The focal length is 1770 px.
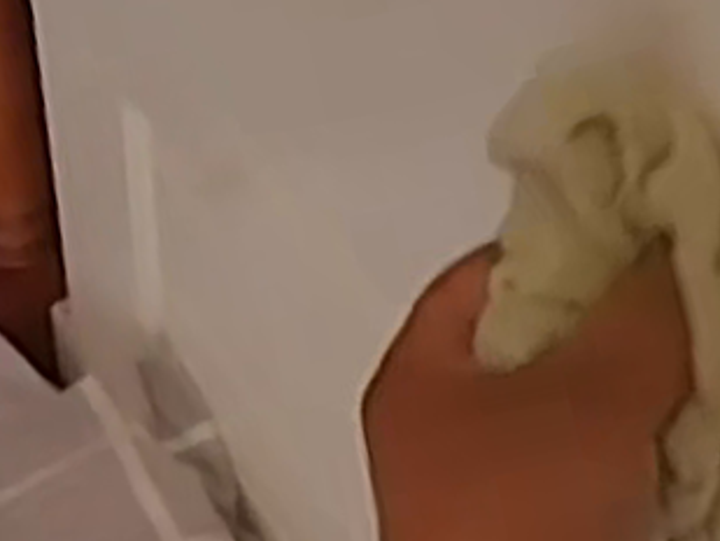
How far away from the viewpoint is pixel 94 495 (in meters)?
0.745

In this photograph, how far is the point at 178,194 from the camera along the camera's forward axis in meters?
0.729

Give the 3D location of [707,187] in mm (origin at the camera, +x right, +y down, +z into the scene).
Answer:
(73, -17, 373)

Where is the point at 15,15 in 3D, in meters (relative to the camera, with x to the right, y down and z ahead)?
(-0.162, -0.120, 0.832)

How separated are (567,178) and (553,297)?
0.085 ft

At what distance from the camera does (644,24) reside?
0.377 metres

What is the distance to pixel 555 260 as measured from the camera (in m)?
0.383

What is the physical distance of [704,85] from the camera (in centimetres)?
37.3

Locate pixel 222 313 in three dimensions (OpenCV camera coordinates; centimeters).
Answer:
(-5.7, 1.8, 73.5)

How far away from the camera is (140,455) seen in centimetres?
76.4

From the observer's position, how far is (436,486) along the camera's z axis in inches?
14.22

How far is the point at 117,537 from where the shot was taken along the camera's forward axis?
733 mm

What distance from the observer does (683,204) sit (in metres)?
0.375
